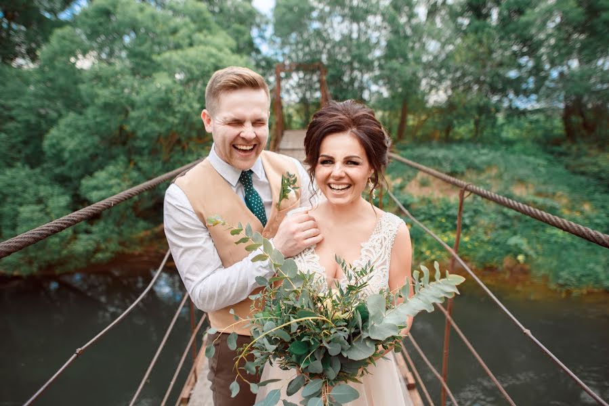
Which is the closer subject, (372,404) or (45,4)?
(372,404)

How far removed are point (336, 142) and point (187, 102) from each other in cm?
587

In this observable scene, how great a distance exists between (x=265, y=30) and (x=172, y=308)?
711cm

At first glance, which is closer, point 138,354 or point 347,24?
point 138,354

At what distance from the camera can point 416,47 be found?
9.87 m

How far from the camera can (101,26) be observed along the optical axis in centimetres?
726

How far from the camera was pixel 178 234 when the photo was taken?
1.27 metres

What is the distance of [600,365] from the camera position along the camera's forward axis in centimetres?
518

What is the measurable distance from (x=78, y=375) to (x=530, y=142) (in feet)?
35.4

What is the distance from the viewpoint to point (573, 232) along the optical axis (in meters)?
0.97

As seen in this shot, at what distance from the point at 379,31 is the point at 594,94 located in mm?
5134

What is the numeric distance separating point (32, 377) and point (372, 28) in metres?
10.1

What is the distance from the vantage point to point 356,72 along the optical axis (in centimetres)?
1053

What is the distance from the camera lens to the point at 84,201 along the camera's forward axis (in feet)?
25.2

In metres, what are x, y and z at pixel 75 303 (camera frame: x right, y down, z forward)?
(-4.31, 1.90, 7.39)

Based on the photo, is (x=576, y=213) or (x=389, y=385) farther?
(x=576, y=213)

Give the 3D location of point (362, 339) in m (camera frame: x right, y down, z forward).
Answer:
(0.12, 0.28, 0.80)

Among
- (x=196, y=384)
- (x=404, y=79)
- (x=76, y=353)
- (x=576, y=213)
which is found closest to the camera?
(x=76, y=353)

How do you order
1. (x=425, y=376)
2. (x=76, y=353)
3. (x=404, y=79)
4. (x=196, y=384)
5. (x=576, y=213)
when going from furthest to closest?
1. (x=404, y=79)
2. (x=576, y=213)
3. (x=425, y=376)
4. (x=196, y=384)
5. (x=76, y=353)

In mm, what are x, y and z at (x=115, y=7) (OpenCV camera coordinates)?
(-3501, -3632, 7266)

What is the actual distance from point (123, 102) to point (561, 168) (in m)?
9.22

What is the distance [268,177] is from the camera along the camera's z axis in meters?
1.49

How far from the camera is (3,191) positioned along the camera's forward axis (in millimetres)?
6375
